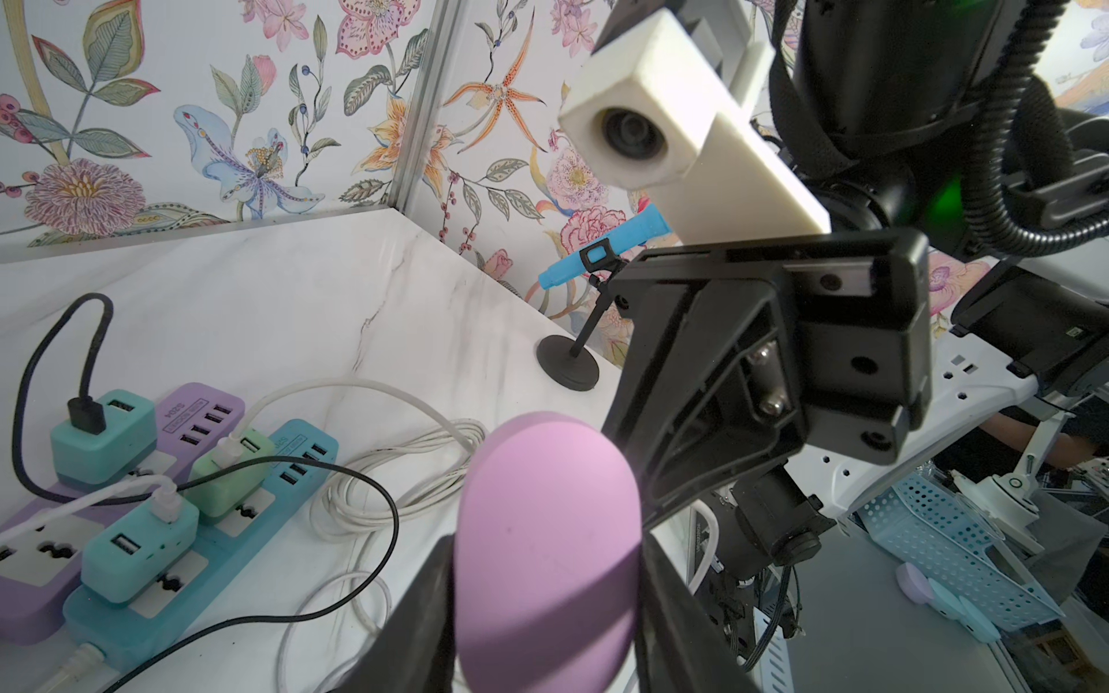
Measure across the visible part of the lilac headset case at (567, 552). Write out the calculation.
Real span ≈ 3.4 cm
Edge pixels: (454, 552), (639, 552)
Span in the image = 639 − 454 = 185 px
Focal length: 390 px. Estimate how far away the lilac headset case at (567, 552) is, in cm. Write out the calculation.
Distance from the camera = focal length × real span / span in the image = 390 × 3.4 / 185 = 7.2 cm
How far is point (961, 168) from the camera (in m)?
0.138
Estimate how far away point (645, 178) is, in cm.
10.8
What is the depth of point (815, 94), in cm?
14.0
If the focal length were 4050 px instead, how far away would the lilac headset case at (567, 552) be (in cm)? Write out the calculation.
Distance from the camera = focal length × real span / span in the image = 4050 × 3.4 / 185 = 74.4 cm
